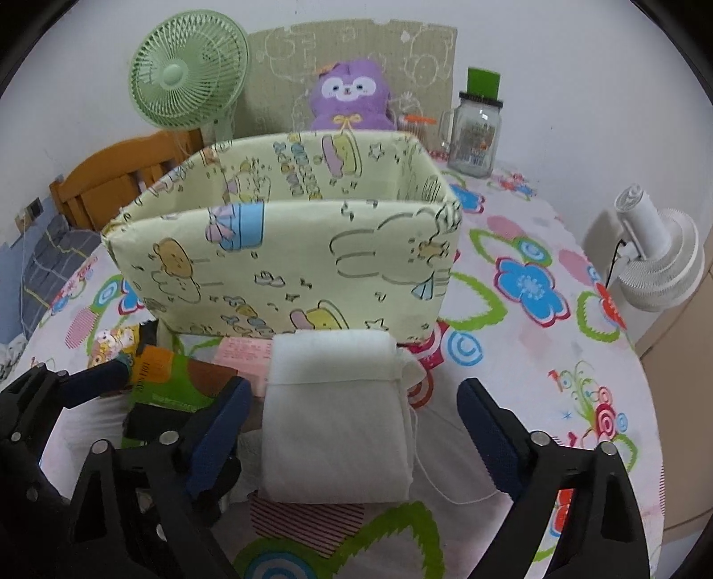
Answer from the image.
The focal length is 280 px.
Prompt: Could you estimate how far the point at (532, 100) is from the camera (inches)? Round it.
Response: 14 inches

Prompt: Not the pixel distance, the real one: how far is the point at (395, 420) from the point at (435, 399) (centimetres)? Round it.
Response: 4 centimetres

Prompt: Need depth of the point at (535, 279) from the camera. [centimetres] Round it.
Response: 22 centimetres

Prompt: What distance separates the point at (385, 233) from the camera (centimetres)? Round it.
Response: 11 centimetres

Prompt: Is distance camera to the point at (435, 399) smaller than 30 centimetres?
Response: Yes

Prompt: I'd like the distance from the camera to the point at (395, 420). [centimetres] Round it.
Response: 12 centimetres

